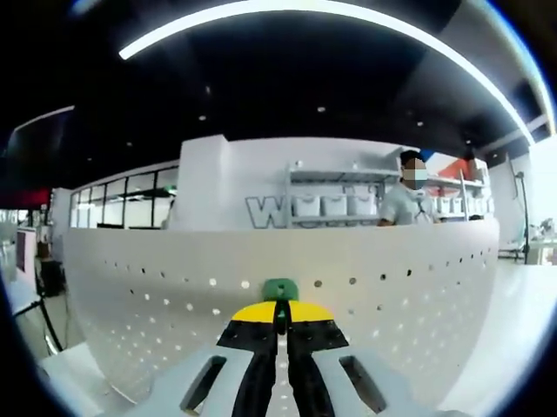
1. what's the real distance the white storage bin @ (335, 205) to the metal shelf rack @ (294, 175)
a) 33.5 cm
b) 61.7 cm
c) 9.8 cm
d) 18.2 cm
b
